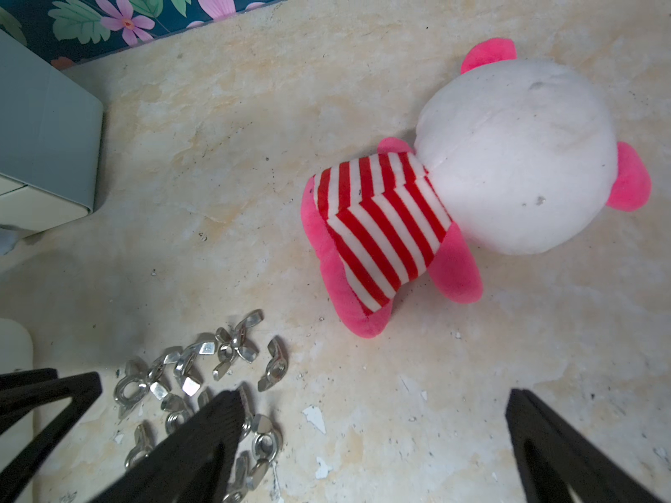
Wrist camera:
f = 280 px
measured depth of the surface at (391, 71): 25.8 centimeters
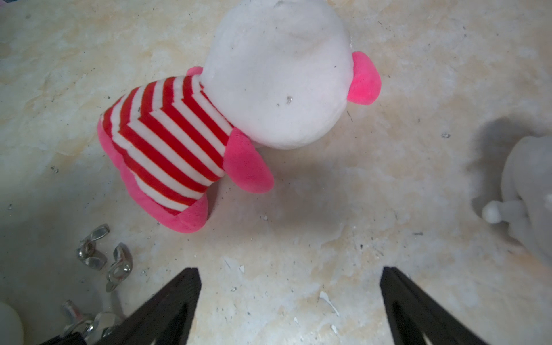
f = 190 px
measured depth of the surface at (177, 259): 17.0 centimeters
